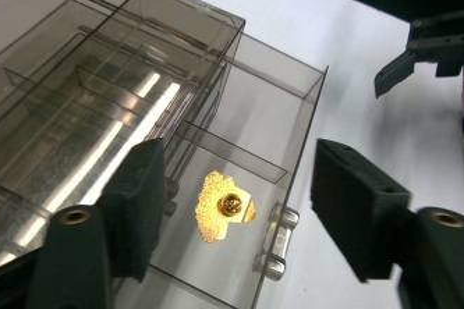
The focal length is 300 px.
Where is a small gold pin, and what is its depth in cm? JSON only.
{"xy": [225, 208], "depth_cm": 15.6}
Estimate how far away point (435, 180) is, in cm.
29.3
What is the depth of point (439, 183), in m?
0.29
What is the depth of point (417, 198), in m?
0.28
